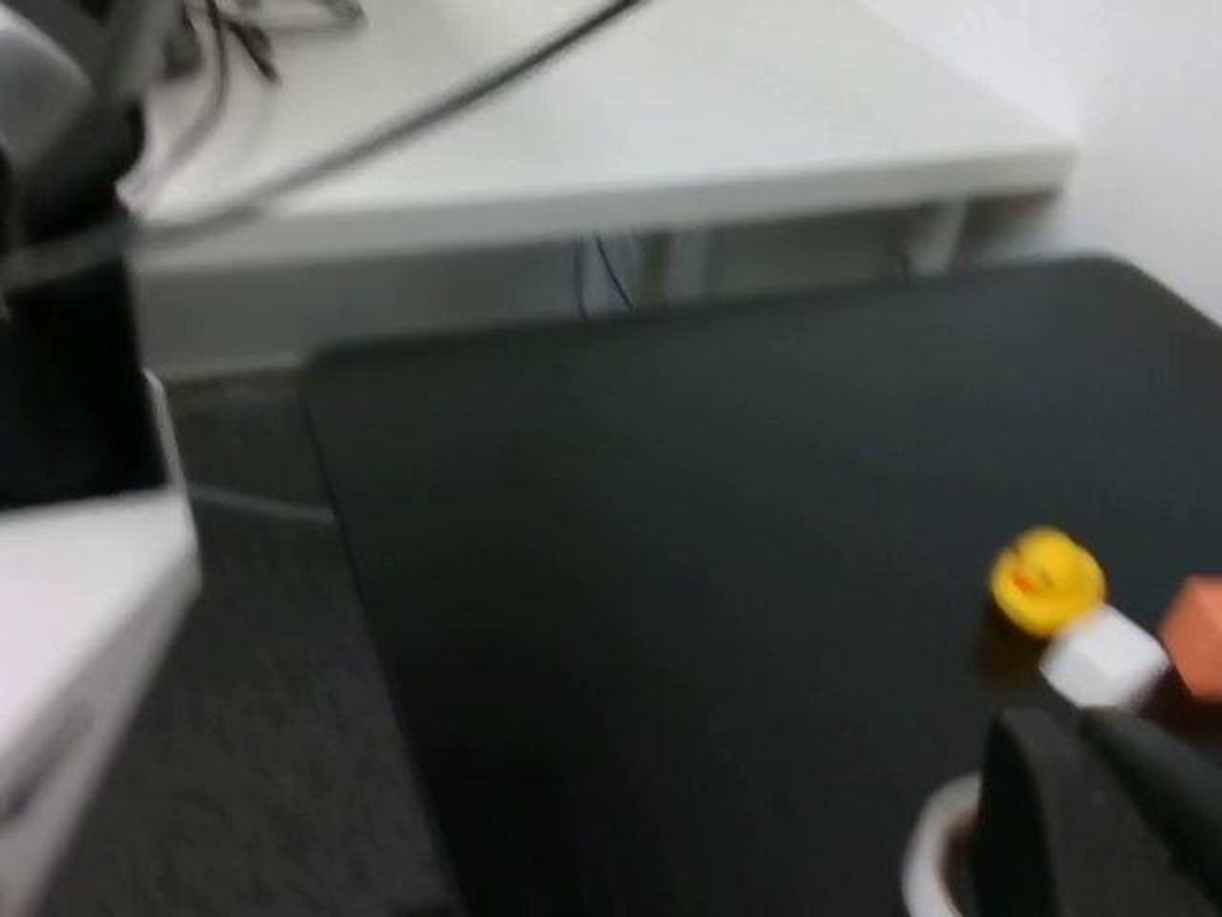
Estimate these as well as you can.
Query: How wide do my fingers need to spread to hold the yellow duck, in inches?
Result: ~1.7 inches
